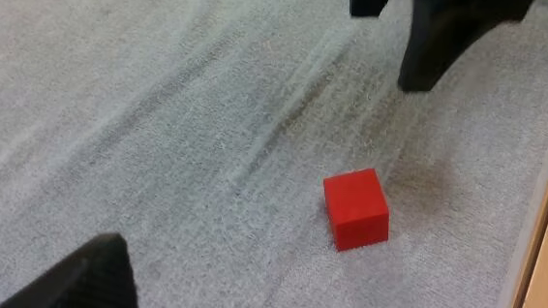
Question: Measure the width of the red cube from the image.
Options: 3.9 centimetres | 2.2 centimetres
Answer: 3.9 centimetres

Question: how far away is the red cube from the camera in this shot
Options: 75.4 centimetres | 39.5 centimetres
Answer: 39.5 centimetres

